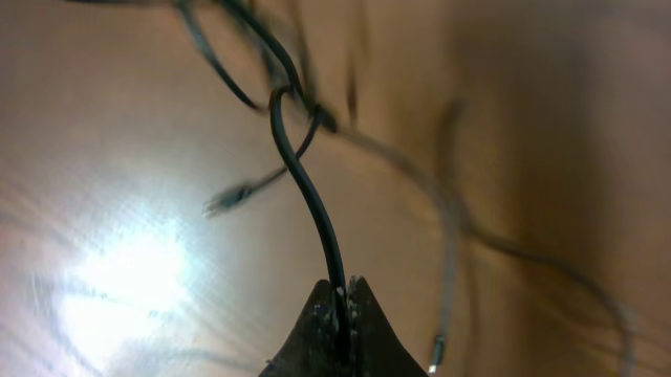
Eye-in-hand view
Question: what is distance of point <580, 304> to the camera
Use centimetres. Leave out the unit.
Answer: 32.2

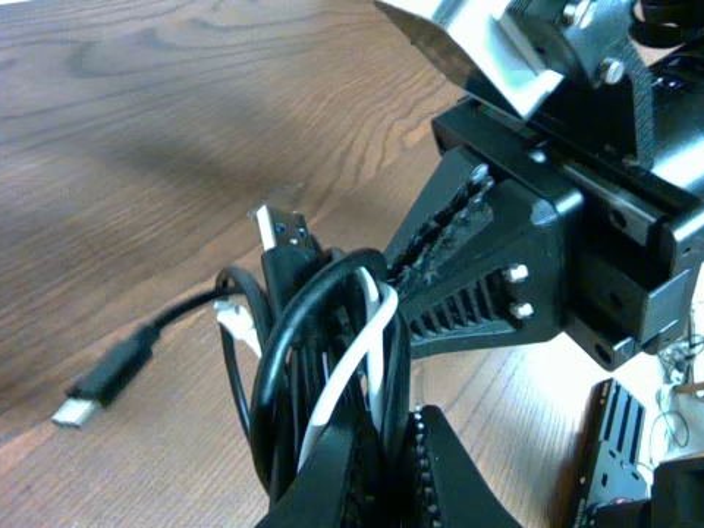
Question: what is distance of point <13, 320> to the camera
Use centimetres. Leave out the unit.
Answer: 34.6

